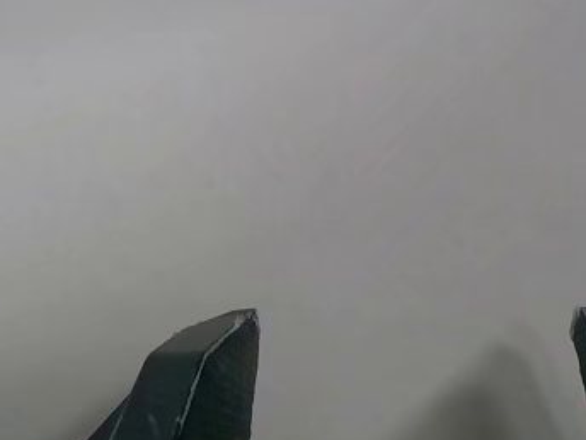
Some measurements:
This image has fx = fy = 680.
Question: Say whether the surface at [74, 273] is located less than 5 centimetres from the camera that shot this. (yes/no)
Answer: no

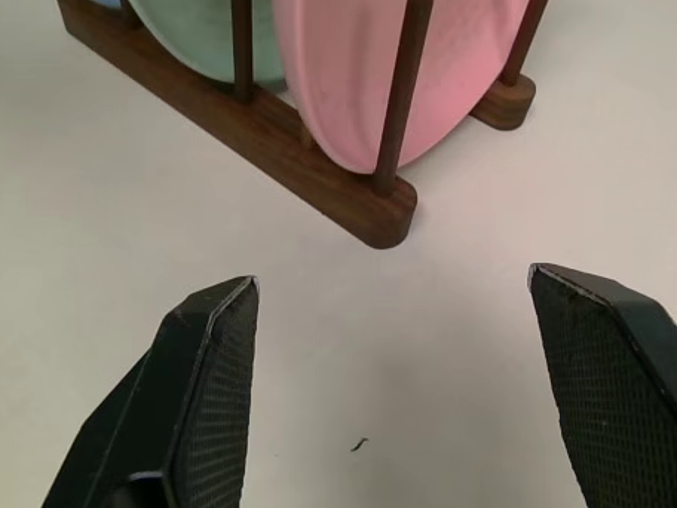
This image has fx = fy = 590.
Question: Say whether the surface at [355, 110] is located less than 40 centimetres from the camera that shot this. (yes/no)
Answer: yes

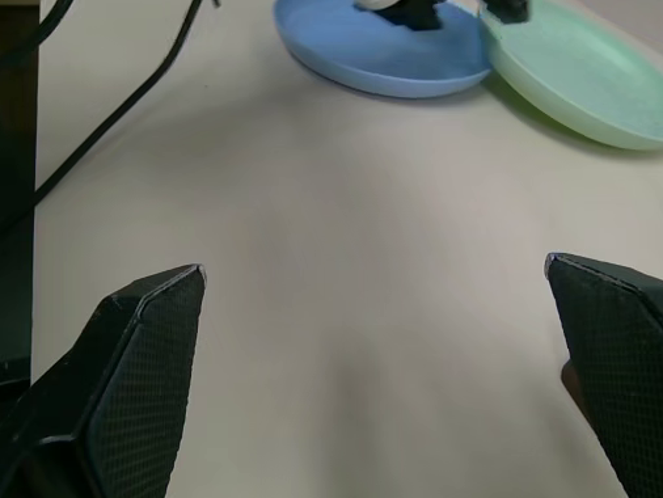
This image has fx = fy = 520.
Question: Say whether the surface at [603, 400] is located less than 10 centimetres from the camera that shot this. (yes/no)
Answer: yes

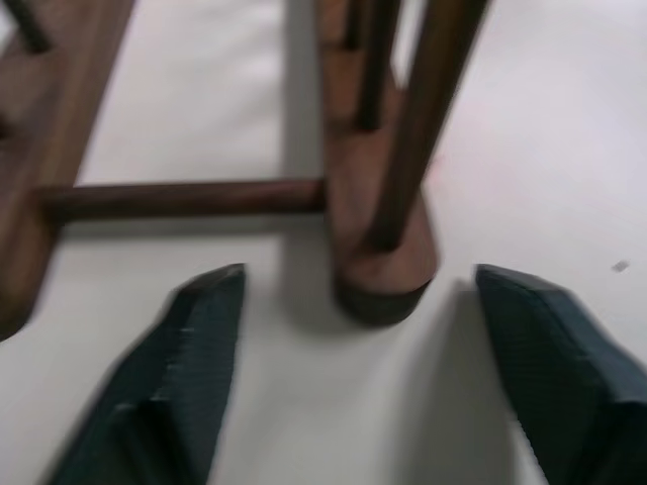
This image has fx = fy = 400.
Question: Say whether the surface at [300, 369] is located less than 20 centimetres from the camera that shot this. (yes/no)
Answer: yes

